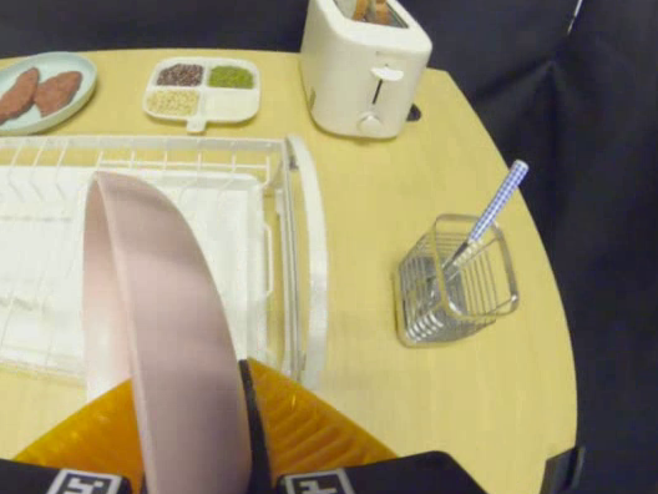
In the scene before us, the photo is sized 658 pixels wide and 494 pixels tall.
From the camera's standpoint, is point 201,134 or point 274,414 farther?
point 201,134

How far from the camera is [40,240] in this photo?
32.7 centimetres

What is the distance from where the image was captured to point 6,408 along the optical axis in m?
0.241

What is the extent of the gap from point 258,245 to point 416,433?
267 millimetres

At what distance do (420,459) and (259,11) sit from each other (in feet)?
2.526

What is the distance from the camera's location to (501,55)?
0.816m

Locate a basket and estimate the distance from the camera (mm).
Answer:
(456, 282), 374 mm

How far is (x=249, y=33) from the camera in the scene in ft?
2.114

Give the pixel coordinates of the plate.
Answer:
[166,338]

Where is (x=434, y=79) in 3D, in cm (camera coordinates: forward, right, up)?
(69.5, 22.5, 35.2)

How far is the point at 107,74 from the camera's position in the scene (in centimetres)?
51.2

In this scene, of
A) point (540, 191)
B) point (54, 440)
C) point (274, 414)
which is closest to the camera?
point (54, 440)

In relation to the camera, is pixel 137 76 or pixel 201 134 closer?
pixel 201 134

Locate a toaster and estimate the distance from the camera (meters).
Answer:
[363,65], 0.418 meters

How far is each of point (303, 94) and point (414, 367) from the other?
0.458m

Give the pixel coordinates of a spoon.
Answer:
[496,207]

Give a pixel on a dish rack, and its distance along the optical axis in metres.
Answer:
(69,251), 0.331 metres

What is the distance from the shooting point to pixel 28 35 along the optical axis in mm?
489

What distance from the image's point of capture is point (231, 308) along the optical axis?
0.349 m

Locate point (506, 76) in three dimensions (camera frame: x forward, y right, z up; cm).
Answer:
(87.9, 49.9, 46.6)

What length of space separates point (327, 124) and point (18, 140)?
384 mm

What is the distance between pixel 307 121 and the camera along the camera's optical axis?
53.8 centimetres
